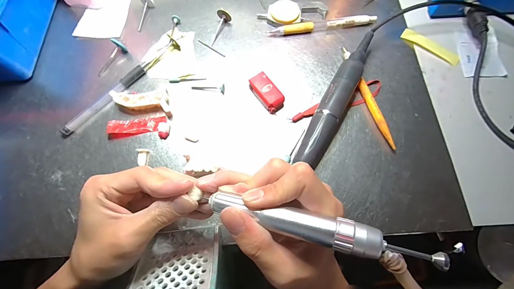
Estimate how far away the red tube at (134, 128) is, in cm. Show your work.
Opposite edges: (106, 127), (169, 127)
Real span parallel to the image plane ≈ 7.0 cm
Apparent span = 169 - 106 = 63 px
Focal length ≈ 230 px
Distance = focal length × real span / apparent span = 230 × 7.0 / 63 = 25.6 cm
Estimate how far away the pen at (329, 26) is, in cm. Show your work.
Opposite edges: (267, 32), (377, 18)
Real span parallel to the image plane ≈ 14.3 cm
Apparent span = √((377 - 267)² + (32 - 18)²) = 111 px
Distance = focal length × real span / apparent span = 230 × 14.3 / 111 = 29.6 cm
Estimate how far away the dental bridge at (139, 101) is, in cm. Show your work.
Opposite edges: (112, 100), (168, 98)
Real span parallel to the image plane ≈ 6.3 cm
Apparent span = √((168 - 112)² + (100 - 98)²) = 56 px
Distance = focal length × real span / apparent span = 230 × 6.3 / 56 = 25.9 cm
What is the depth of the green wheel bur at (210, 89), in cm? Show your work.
Opposite edges: (191, 88), (225, 88)
Real span parallel to the image plane ≈ 4.0 cm
Apparent span = 225 - 191 = 34 px
Distance = focal length × real span / apparent span = 230 × 4.0 / 34 = 27.1 cm
